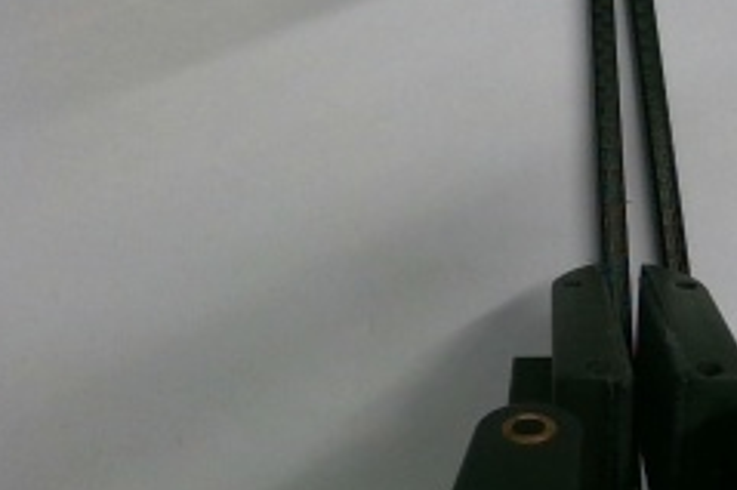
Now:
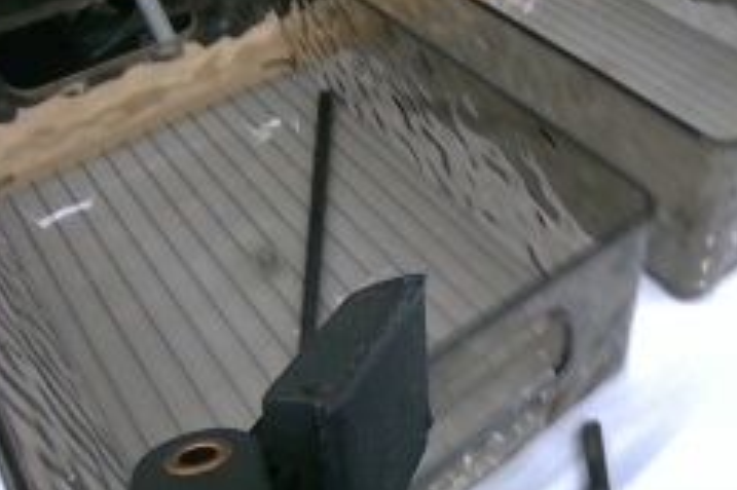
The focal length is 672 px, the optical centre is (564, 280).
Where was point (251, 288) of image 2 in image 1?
out of view
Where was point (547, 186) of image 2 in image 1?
out of view
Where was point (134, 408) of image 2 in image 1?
out of view
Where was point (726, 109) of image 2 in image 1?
out of view
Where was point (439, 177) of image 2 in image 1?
out of view
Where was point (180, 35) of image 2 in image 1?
out of view
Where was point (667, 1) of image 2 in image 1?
out of view
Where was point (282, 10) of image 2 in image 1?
out of view
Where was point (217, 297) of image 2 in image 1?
out of view
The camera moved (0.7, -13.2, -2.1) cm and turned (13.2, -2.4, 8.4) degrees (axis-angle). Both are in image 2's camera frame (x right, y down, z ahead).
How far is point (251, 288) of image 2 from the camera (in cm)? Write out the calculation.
Match in image 1: out of view, so can't triangulate
Depth by eye ≈ 25.8 cm
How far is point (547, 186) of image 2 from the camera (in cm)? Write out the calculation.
Match in image 1: out of view, so can't triangulate
Depth by eye ≈ 22.1 cm
